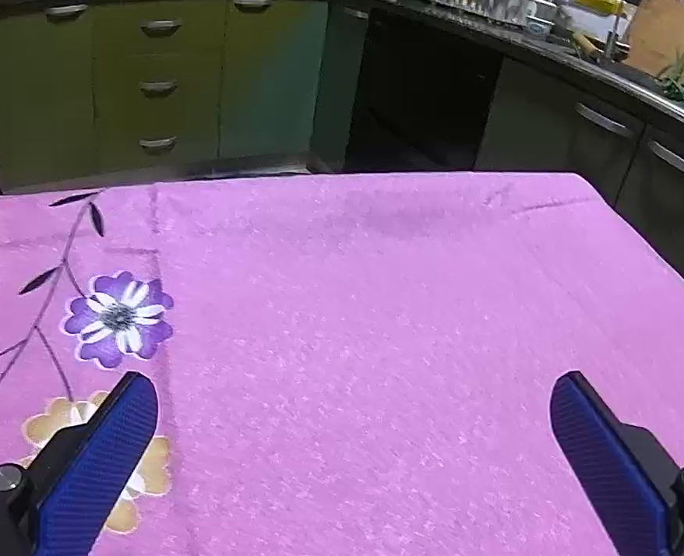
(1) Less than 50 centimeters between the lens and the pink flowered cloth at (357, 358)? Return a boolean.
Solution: True
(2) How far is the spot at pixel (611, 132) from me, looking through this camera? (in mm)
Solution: Around 796 millimeters.
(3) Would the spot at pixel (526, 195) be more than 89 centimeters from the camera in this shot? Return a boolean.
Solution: False
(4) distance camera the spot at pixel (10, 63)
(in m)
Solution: Around 1.16 meters.
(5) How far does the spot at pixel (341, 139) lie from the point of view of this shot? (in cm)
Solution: Around 171 centimeters.
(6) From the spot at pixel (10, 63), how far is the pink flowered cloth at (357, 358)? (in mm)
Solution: Around 1582 millimeters.
